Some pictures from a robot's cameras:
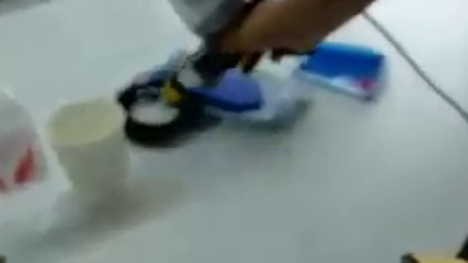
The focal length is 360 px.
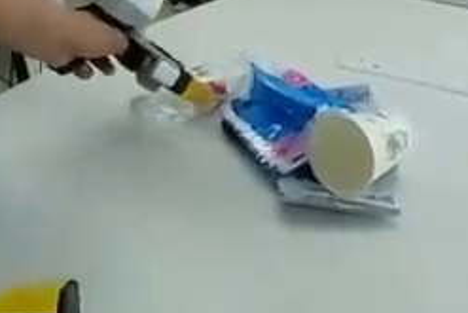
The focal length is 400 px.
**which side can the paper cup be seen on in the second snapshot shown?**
right

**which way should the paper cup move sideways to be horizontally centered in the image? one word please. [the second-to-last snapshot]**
right

